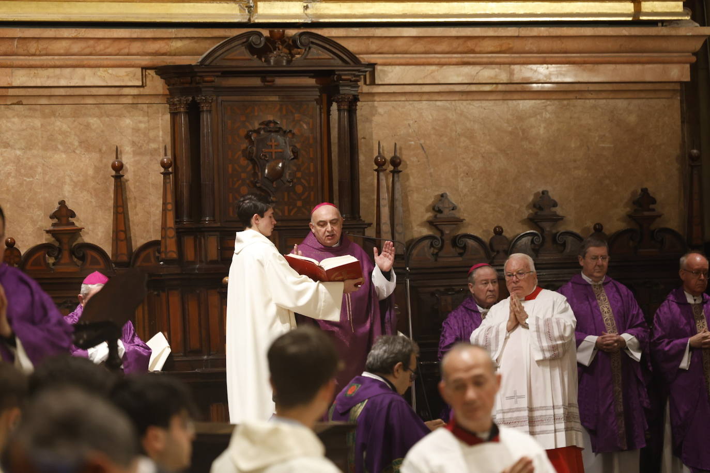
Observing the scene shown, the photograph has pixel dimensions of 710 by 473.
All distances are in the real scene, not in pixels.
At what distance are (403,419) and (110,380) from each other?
3.02 metres

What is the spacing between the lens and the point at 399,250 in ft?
54.5

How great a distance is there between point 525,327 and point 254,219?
1944mm

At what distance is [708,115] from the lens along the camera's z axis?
1930 cm

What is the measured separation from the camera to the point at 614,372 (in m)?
14.4

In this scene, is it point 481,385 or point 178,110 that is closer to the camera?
point 481,385

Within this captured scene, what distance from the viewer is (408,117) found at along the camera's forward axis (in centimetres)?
1733

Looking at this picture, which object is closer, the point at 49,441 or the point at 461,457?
the point at 49,441

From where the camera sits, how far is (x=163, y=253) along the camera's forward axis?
1562cm

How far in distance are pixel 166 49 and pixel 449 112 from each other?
267 centimetres

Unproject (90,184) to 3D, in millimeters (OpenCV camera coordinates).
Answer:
(-2278, -447, 16516)

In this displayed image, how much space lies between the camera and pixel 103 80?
16500mm

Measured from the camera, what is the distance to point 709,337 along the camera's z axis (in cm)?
1416

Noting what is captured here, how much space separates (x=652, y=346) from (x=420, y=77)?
3.84m

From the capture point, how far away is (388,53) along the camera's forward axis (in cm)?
1733

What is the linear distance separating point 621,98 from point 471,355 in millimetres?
11638

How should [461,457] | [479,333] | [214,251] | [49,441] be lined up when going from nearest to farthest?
[49,441] < [461,457] < [479,333] < [214,251]

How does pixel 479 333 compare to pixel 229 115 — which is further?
pixel 229 115

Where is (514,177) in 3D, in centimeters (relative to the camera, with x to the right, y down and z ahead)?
(146, -54, 1759)

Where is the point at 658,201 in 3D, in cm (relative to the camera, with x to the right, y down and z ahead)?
(283, -33, 1794)

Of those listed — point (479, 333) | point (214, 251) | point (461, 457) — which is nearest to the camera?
point (461, 457)

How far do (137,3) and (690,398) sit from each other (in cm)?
597

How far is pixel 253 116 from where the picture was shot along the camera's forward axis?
16.2 m
